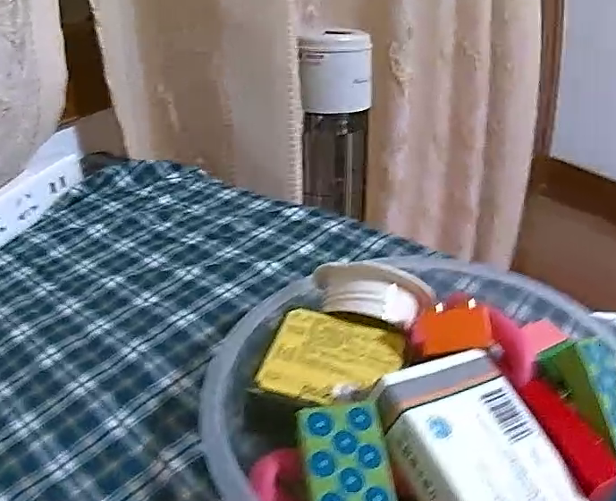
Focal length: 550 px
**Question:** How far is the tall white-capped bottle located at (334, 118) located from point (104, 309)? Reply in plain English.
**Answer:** Roughly 43.4 centimetres.

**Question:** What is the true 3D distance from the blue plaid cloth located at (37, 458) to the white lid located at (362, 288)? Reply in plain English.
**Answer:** My estimate is 18.1 centimetres.

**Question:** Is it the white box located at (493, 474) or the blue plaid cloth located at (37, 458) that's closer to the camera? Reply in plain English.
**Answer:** The white box is nearer.

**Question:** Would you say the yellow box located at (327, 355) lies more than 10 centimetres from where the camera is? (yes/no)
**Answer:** yes

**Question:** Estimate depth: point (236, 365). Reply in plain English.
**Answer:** I'd say 25.0 centimetres.

